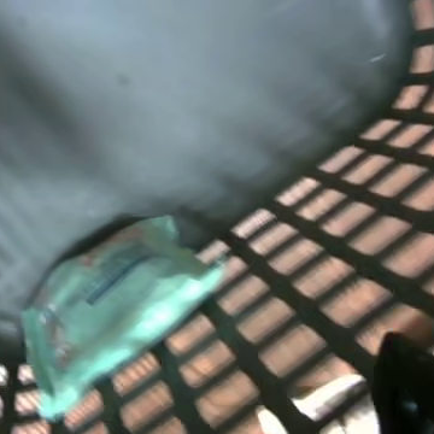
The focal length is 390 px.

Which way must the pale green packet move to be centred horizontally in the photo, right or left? right
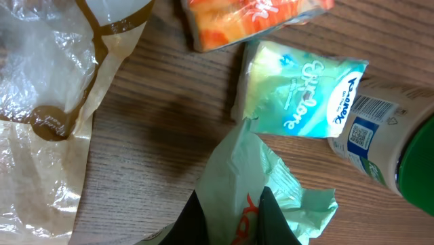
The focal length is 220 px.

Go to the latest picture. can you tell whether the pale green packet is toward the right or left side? right
